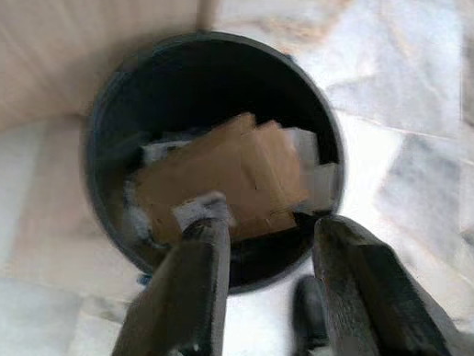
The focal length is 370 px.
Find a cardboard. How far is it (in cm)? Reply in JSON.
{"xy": [245, 162], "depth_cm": 45.6}
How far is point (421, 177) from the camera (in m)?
0.780
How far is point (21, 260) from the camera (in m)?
0.576
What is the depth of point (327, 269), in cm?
8.6
